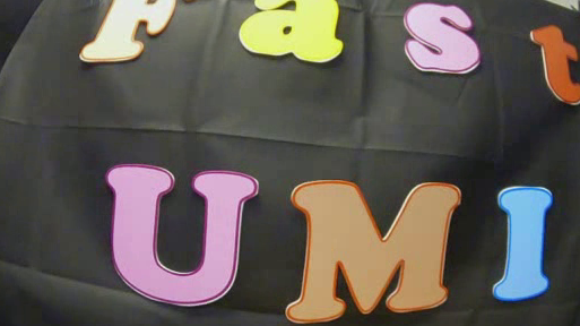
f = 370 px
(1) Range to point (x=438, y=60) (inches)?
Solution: Close to 27.6 inches.
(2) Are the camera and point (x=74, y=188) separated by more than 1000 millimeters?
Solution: No
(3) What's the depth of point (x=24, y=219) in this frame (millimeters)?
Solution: 599 millimeters.
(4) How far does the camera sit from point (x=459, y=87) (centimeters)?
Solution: Around 68.6 centimeters.
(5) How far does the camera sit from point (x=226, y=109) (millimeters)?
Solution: Depth: 681 millimeters.
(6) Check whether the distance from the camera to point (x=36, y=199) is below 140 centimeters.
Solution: Yes
